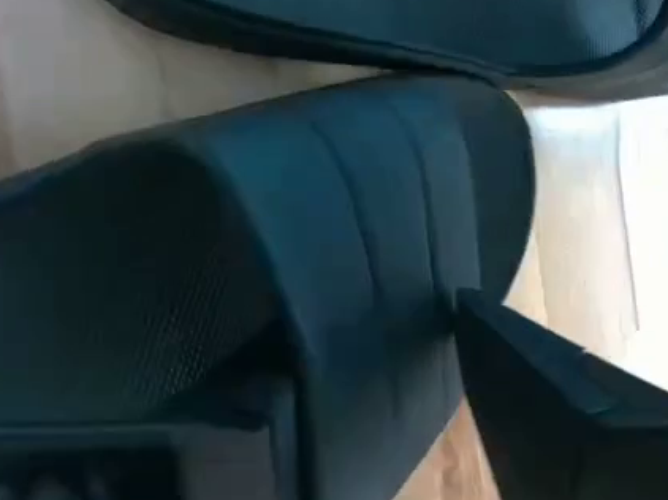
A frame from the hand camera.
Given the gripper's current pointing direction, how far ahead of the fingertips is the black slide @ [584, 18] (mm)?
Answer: 73mm
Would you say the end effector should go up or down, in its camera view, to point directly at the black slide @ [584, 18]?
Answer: Up
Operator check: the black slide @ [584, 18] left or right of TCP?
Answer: Right
